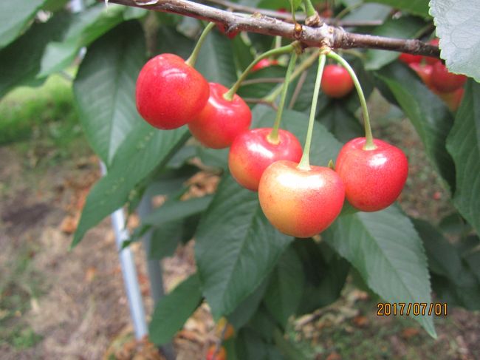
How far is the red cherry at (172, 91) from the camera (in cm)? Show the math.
Edges: (169, 53), (169, 130)
Real size ≈ 2.4 cm
Apparent size = 130 - 53 = 77 px
Focal length ≈ 480 px
Depth = focal length · real size / apparent size = 480 · 2.4 / 77 = 15.0 cm
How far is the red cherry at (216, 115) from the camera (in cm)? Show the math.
Edges: (236, 94), (208, 147)
Real size ≈ 2.0 cm
Apparent size = √((236 - 208)² + (147 - 94)²) = 60 px
Depth = focal length · real size / apparent size = 480 · 2.0 / 60 = 16.0 cm
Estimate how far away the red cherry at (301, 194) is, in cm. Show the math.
Edges: (258, 196), (345, 196)
Real size ≈ 2.4 cm
Apparent size = 345 - 258 = 87 px
Depth = focal length · real size / apparent size = 480 · 2.4 / 87 = 13.2 cm
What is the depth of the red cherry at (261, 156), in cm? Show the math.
Edges: (231, 174), (291, 132)
Real size ≈ 2.3 cm
Apparent size = √((291 - 231)² + (174 - 132)²) = 73 px
Depth = focal length · real size / apparent size = 480 · 2.3 / 73 = 15.1 cm
